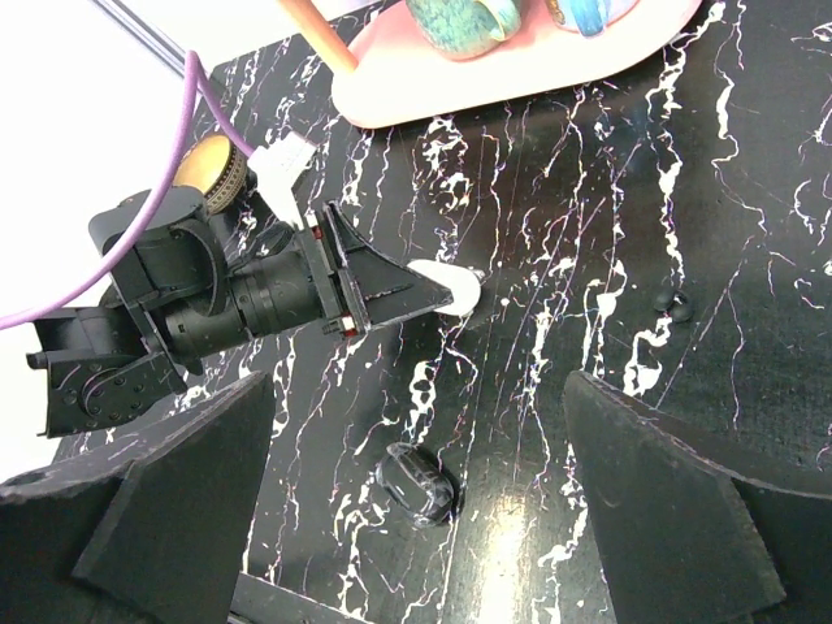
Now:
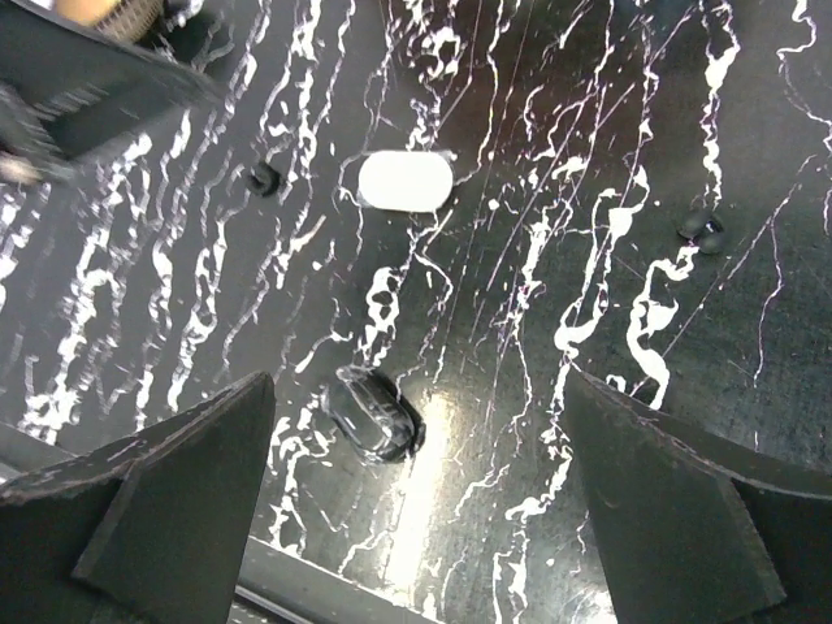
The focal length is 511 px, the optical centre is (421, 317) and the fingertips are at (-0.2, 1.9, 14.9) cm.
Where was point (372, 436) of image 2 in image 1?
[418, 499]
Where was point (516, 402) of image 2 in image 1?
[538, 462]
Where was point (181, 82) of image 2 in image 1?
[258, 233]
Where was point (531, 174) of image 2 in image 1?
[532, 275]
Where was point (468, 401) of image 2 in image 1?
[498, 465]
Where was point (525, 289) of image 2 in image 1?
[536, 366]
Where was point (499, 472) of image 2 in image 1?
[529, 525]
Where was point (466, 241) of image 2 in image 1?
[485, 332]
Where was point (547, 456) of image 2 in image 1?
[568, 507]
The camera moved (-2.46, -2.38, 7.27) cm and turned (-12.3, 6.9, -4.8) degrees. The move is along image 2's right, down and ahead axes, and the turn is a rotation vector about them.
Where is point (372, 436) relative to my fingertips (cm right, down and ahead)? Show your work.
Same point in image 1: (418, 499)
Lens distortion: small
With the camera's turn undone = (418, 499) rotated by (12.3, -6.9, 4.8) degrees = (347, 380)
Parallax in y = 380 − 436 = -56 px
Pixels from centre = 380 − 317 = 63 px
Depth = (focal length × move down − pixels from centre × move ahead) / parallax = (511 × (-2.38) − 63 × 7.27) / (-56) = (-1216.18 − 458.01) / (-56) = -1674.19 / (-56) = 29.9 cm
Right of the camera = (x − centre x) × depth / focal length = (372 − 421) × 29.9 / 511 = -2.9 cm
Down from the camera = (y − centre y) × depth / focal length = (436 − 317) × 29.9 / 511 = 7.0 cm
Offset = (right, down, depth) − fingertips = (-2.9, 7.0, 29.9) − (-0.2, 1.9, 14.9) = (-2.7, 5.1, 15.0) cm
Between the fingers? no
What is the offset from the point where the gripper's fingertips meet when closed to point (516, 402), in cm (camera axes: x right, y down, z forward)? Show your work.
Same point in image 1: (538, 462)
Lens distortion: small
With the camera's turn undone = (538, 462) rotated by (12.3, -6.9, 4.8) degrees = (464, 353)
Parallax in x = 464 − 516 = -52 px
Pixels from centre = 464 − 421 = 43 px
Depth = (focal length × move right − pixels from centre × move ahead) / parallax = (511 × (-2.46) − 43 × 7.27) / (-52) = (-1257.06 − 312.61) / (-52) = -1569.67 / (-52) = 30.2 cm
Right of the camera = (x − centre x) × depth / focal length = (516 − 421) × 30.2 / 511 = 5.6 cm
Down from the camera = (y − centre y) × depth / focal length = (402 − 317) × 30.2 / 511 = 5.0 cm
Offset = (right, down, depth) − fingertips = (5.6, 5.0, 30.2) − (-0.2, 1.9, 14.9) = (5.8, 3.1, 15.3) cm
Between the fingers? no
